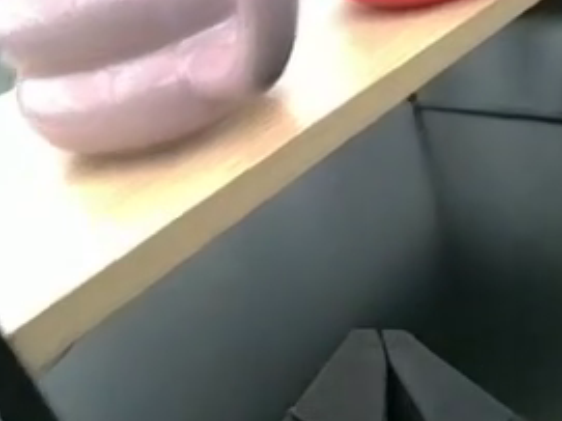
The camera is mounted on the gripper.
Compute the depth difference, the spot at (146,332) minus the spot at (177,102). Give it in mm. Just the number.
201
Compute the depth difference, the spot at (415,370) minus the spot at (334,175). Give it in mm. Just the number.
-404
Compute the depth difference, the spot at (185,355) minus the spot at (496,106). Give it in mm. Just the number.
-142
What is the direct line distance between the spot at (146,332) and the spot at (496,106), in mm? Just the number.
306
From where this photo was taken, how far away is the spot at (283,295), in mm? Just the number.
384
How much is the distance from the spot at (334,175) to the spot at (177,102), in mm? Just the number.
304
